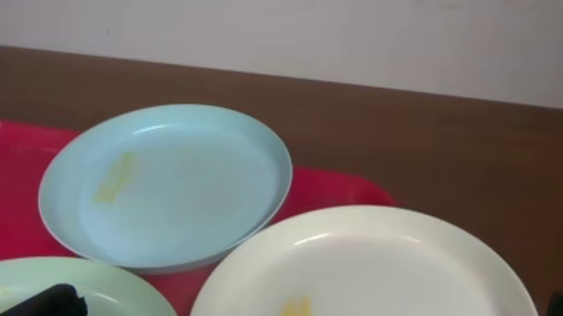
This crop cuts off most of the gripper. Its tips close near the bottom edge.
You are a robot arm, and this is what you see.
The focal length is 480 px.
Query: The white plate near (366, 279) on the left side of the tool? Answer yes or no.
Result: No
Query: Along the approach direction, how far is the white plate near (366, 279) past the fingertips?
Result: 16.6 centimeters forward.
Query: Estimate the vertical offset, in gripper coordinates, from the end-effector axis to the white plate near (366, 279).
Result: 13.7 centimeters down.
